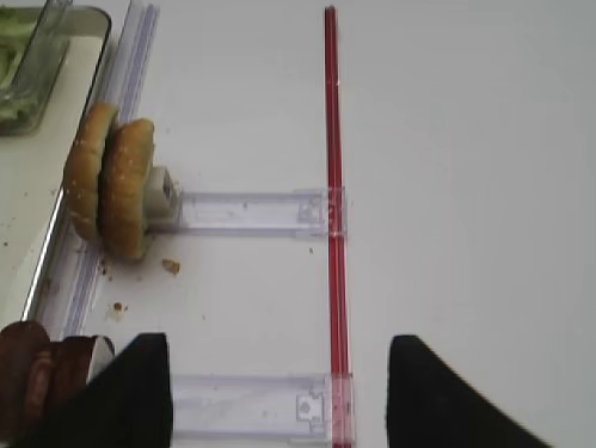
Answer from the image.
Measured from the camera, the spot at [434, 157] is 0.431 m away.
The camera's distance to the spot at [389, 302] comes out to 0.366 m.
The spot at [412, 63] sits 0.489 m from the camera.
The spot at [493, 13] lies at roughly 0.524 m from the camera.
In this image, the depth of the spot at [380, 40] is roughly 0.506 m.
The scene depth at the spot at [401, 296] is 0.368 m.
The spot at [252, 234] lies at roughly 0.395 m from the camera.
